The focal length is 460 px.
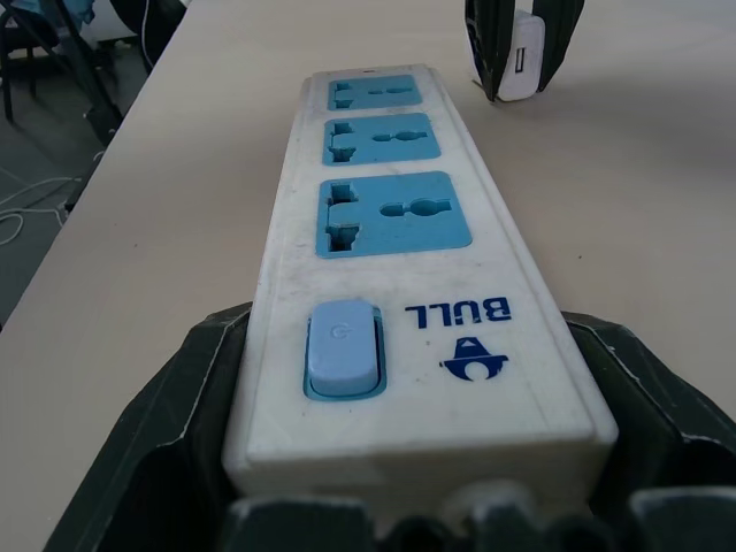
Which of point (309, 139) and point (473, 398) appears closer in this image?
point (473, 398)

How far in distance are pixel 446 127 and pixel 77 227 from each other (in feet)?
0.50

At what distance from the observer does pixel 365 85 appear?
16.6 centimetres

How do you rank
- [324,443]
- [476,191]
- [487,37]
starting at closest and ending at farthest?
[324,443]
[476,191]
[487,37]

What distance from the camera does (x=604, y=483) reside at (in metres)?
0.07

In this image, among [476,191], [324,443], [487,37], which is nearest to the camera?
[324,443]

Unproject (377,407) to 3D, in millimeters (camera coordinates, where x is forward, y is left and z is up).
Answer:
(64, -2, -19)

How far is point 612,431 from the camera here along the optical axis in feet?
0.20

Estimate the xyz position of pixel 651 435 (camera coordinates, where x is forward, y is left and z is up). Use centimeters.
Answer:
(5.9, -3.8, -2.1)

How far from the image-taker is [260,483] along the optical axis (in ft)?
0.20

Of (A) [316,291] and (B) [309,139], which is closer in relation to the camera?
(A) [316,291]

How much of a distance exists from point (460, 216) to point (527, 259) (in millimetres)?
19

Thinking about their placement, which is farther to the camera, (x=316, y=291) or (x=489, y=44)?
(x=489, y=44)

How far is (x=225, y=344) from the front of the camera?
7.2 centimetres

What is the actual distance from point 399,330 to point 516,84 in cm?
19.3

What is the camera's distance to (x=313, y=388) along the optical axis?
0.217ft

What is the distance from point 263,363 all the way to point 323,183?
0.06 meters

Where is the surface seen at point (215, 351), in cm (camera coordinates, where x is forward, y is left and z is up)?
(6.9, 2.2, -1.2)

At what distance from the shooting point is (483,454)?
0.198 feet

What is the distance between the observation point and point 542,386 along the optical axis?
0.06m

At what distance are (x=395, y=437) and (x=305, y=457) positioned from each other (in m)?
0.01

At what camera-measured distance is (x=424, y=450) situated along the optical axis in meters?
0.06

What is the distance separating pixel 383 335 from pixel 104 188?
0.19m
